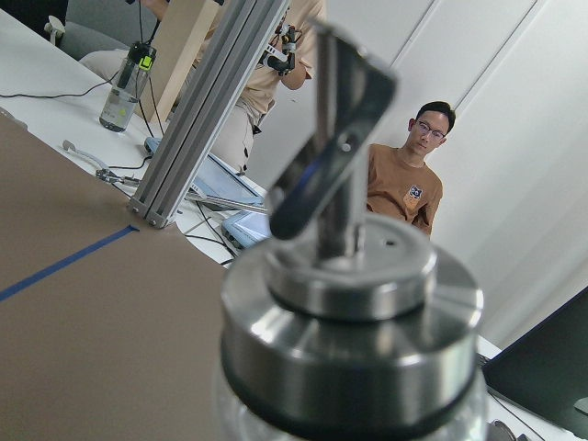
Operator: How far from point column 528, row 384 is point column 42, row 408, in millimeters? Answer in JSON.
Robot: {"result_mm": 744}
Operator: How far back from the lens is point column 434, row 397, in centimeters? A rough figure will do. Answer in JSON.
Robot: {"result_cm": 15}
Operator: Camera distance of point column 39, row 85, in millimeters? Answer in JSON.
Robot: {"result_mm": 1074}
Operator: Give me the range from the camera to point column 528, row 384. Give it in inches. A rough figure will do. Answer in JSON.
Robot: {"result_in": 29}
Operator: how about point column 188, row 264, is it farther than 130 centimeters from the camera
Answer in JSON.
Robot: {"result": false}
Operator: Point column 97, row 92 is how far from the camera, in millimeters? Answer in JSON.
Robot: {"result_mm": 1261}
